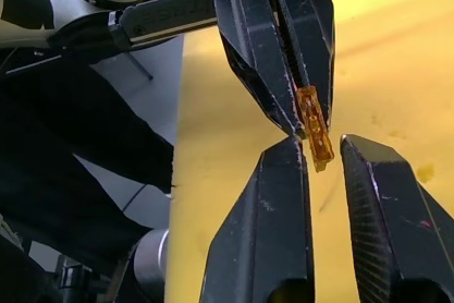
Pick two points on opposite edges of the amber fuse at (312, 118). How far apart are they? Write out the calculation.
Physical size: about 2.0 cm
Edges: (303, 87), (326, 166)
Apparent size = sqrt((326 - 303)^2 + (166 - 87)^2) = 82 px
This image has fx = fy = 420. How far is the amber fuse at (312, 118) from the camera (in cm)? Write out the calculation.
Distance = focal length * physical size / apparent size = 420 * 2.0 / 82 = 10.2 cm
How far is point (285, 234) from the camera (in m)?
0.064
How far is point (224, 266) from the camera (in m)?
0.062
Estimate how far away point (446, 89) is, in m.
0.278
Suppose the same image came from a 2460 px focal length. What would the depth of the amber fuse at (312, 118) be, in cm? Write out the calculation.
Distance = focal length * physical size / apparent size = 2460 * 2.0 / 82 = 60.0 cm
